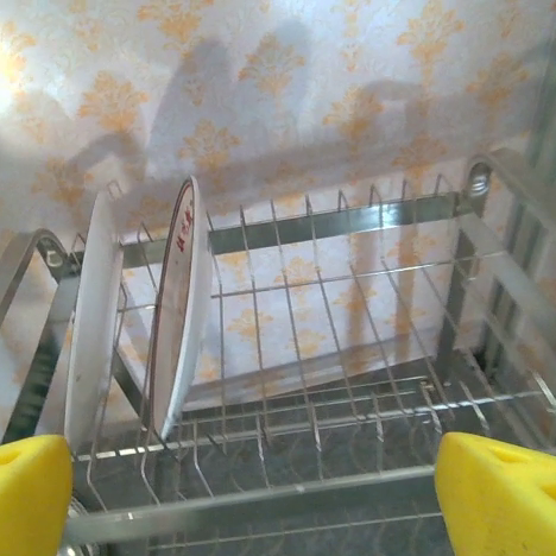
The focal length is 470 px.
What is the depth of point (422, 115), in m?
0.457
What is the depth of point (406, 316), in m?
0.648
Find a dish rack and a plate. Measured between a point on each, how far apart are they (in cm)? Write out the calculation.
Dish rack: pixel (346, 440), depth ≈ 58.9 cm
Plate: pixel (193, 267), depth ≈ 23.8 cm
Difference in the image plane ≈ 25.7 cm
Depth difference = 58.9 − 23.8 = 35.1 cm
Total distance = √(difference in the image plane² + depth difference²) = √(25.7² + 35.1²) = 43.5 cm
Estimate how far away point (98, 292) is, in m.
0.256
